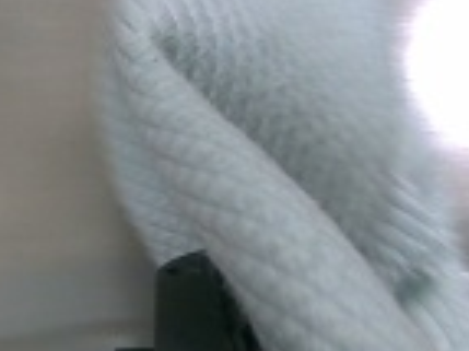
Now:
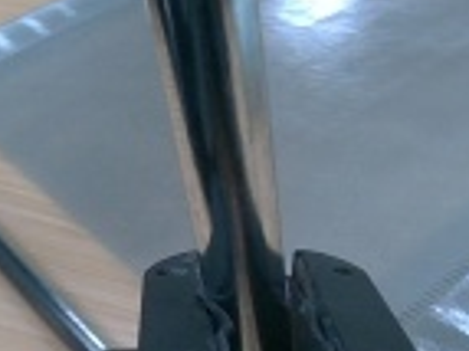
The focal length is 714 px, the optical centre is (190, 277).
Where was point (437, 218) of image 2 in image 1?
out of view
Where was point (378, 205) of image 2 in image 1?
out of view
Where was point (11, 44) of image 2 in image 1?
out of view
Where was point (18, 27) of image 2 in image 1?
out of view
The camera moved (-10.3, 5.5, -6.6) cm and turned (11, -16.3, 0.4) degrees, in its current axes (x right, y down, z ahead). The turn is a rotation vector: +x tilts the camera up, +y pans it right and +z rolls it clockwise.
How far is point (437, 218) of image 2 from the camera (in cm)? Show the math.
In image 1: out of view, so can't triangulate
Estimated depth ≈ 20.1 cm
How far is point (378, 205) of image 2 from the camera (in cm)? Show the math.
In image 1: out of view, so can't triangulate
Estimated depth ≈ 21.0 cm
